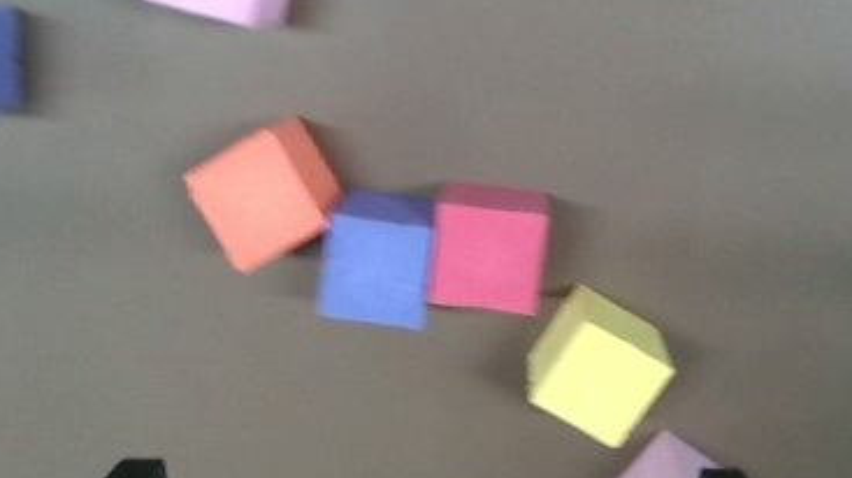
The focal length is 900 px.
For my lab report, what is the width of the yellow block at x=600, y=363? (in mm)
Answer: ~77 mm
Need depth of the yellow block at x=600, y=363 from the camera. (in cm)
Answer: ~51.1 cm
